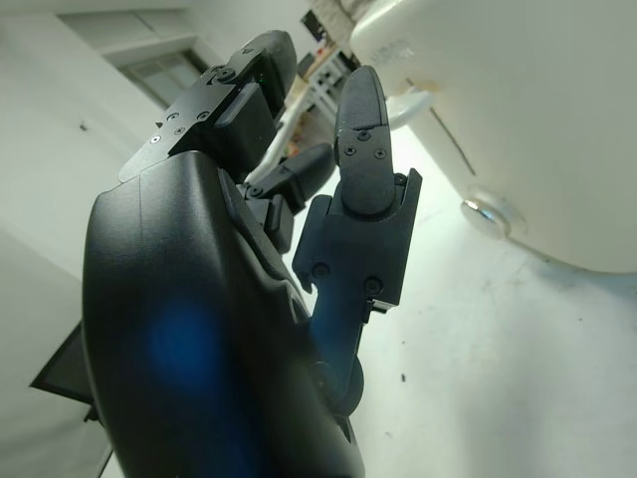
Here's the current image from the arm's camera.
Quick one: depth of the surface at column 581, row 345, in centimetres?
Somewhere near 10.3 centimetres.
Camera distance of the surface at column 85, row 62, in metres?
The camera is 1.803 metres from the surface at column 85, row 62.
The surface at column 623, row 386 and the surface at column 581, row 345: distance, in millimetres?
roughly 18 millimetres
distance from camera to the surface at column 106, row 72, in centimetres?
I'd say 189.4 centimetres.
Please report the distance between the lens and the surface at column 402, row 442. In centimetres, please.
Roughly 12.8 centimetres from the viewpoint.
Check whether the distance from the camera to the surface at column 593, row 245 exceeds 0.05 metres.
yep
